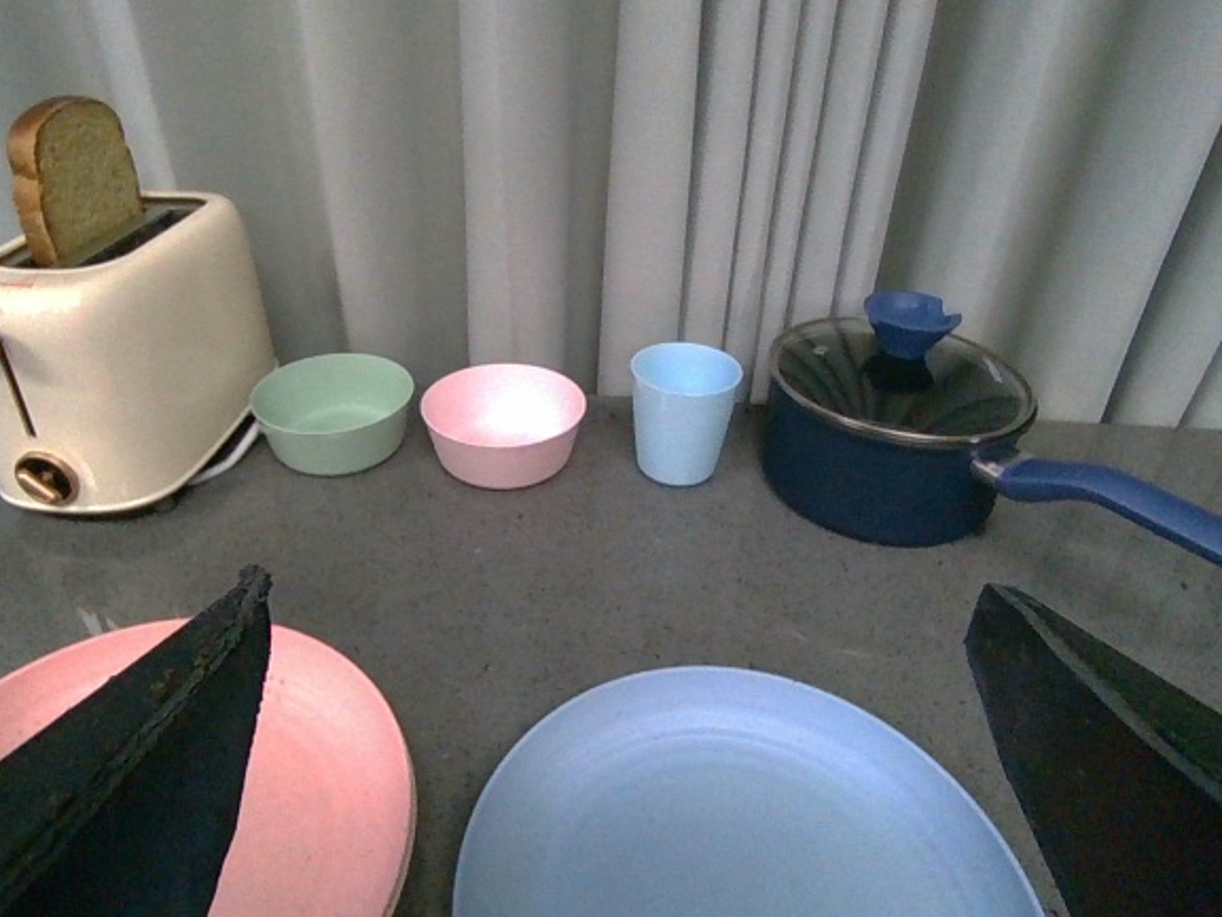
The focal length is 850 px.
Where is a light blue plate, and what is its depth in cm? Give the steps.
Location: (716, 790)
Endpoints: (486, 792), (964, 792)
Apparent span = 964 − 486 = 478 px
Real span ≈ 20.8 cm
Distance = focal length × real span ÷ apparent span = 850 × 20.8 ÷ 478 = 37.0 cm
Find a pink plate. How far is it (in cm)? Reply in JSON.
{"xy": [329, 795], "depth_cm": 37.5}
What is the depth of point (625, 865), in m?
0.354
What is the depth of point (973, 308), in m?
0.634
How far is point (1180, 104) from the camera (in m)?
0.537
